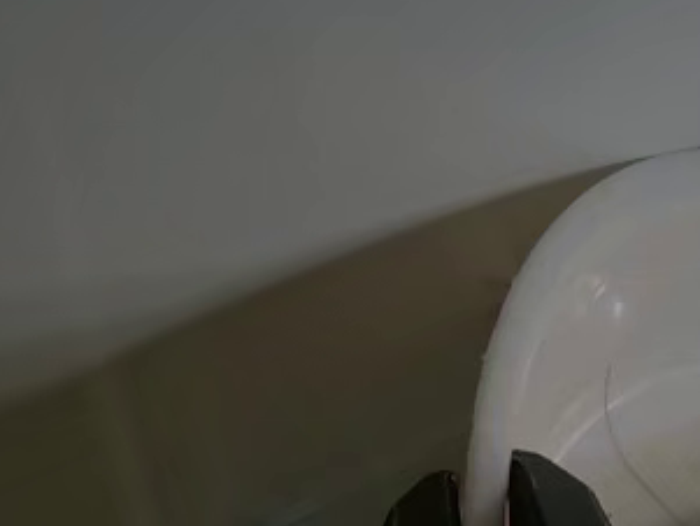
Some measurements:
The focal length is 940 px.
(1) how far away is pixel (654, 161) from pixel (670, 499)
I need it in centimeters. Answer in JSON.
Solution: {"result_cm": 6.0}
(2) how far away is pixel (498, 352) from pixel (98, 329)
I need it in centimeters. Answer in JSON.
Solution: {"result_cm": 4.4}
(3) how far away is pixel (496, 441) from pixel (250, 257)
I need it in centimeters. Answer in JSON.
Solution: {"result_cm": 3.4}
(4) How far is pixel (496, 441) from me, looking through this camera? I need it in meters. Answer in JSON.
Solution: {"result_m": 0.099}
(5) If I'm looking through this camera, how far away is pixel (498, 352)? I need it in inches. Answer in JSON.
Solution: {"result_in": 4.0}
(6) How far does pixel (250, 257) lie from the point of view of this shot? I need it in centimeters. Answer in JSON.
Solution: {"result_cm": 10.6}
